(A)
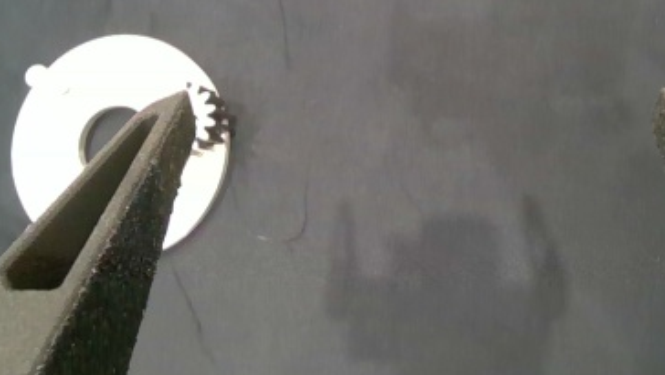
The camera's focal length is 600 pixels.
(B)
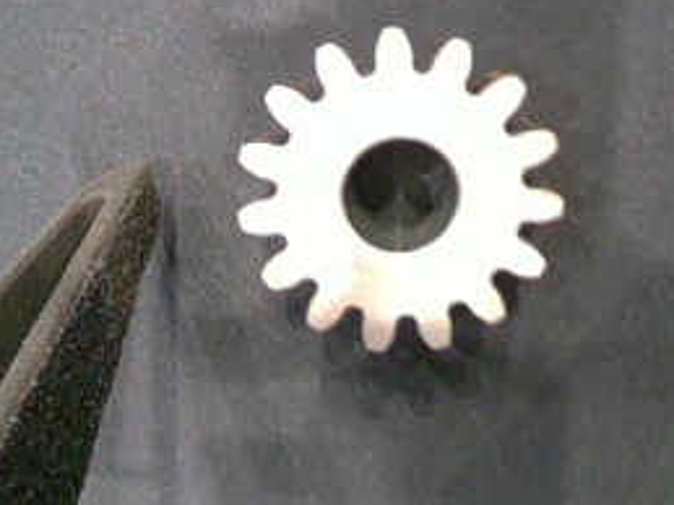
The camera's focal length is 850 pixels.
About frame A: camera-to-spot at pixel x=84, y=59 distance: 38 centimetres
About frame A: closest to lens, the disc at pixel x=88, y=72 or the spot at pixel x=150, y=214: the spot at pixel x=150, y=214
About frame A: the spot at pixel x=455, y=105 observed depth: 34 centimetres
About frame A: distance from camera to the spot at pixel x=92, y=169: 10 centimetres
